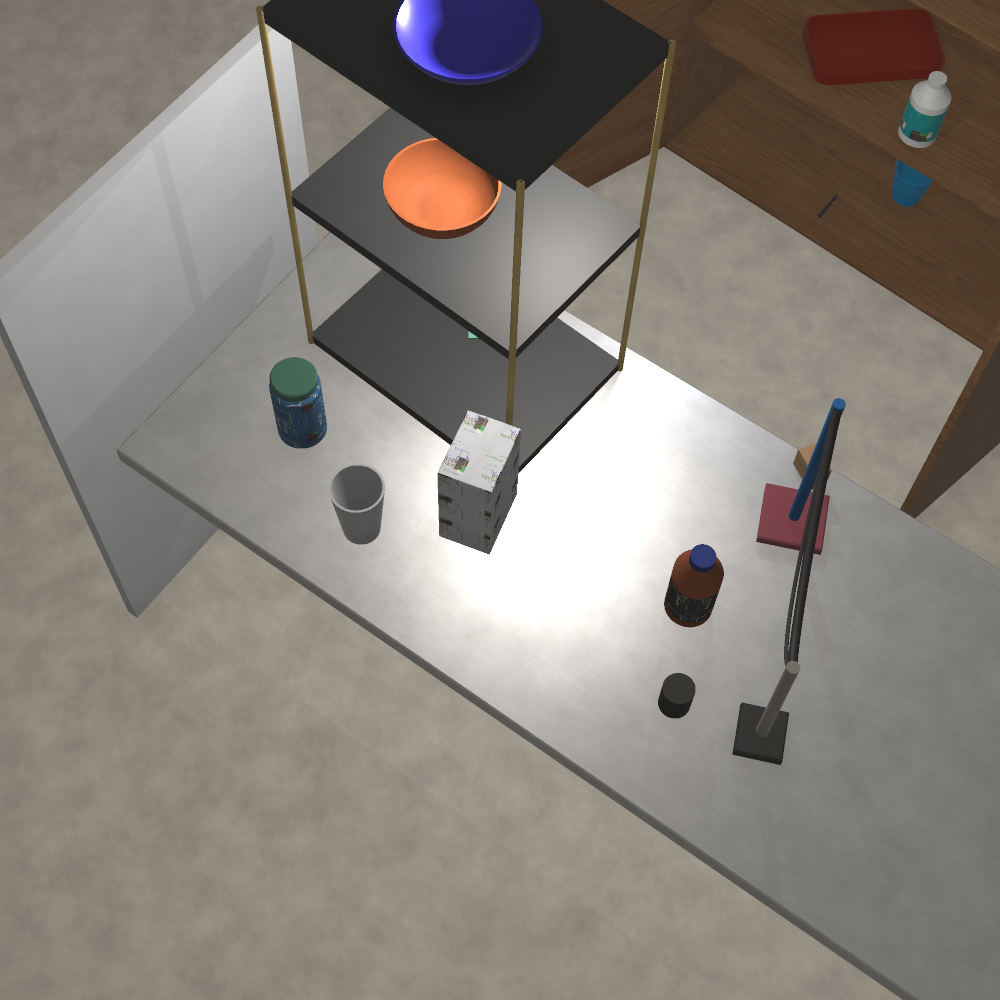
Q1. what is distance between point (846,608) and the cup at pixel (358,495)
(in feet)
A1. 2.0 ft

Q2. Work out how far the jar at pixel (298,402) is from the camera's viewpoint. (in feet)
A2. 6.2 ft

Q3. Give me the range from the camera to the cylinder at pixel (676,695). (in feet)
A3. 5.9 ft

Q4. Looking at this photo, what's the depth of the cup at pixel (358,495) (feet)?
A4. 6.3 ft

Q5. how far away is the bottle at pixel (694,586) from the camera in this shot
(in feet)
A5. 5.9 ft

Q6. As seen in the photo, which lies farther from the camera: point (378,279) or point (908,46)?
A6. point (908,46)

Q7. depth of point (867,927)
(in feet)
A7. 5.6 ft

